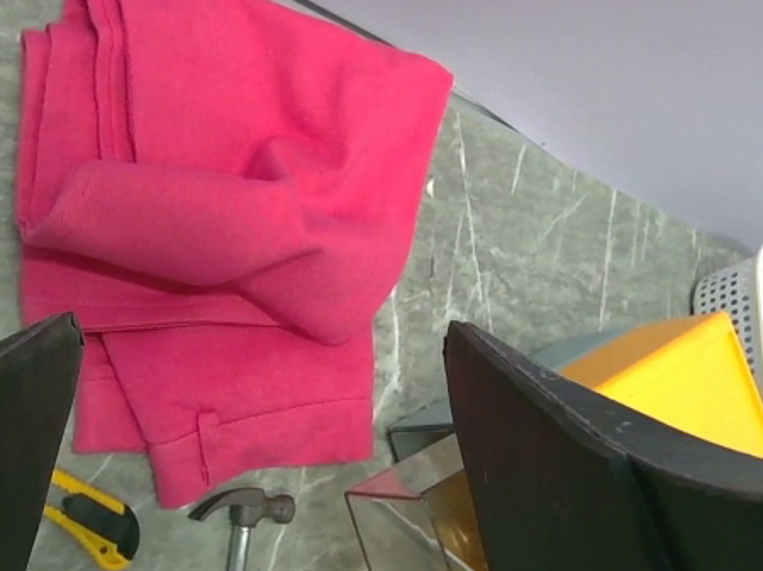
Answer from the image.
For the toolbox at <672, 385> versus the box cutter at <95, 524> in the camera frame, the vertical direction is up.
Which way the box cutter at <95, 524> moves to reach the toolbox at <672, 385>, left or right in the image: right.
